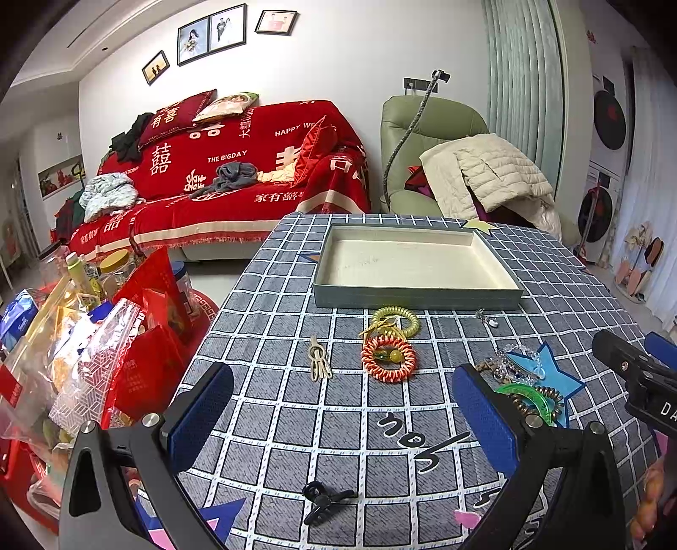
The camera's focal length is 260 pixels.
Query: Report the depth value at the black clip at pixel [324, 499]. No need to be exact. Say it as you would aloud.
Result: Five inches.
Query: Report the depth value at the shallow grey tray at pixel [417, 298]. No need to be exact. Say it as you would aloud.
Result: Twelve inches.
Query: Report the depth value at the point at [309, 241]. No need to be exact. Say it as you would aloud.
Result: Twenty inches.
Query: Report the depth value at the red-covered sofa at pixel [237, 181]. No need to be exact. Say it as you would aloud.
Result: Fifty-one inches.
